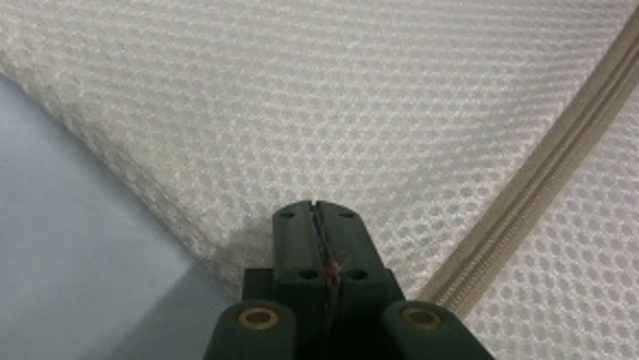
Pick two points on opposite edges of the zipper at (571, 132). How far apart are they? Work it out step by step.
True size ≈ 1.4 cm
Endpoints: (557, 122), (592, 148)
Size in the image = √((592 - 557)² + (148 - 122)²) = 44 px
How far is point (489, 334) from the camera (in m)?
0.107
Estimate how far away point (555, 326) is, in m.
0.113
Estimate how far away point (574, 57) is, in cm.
15.7
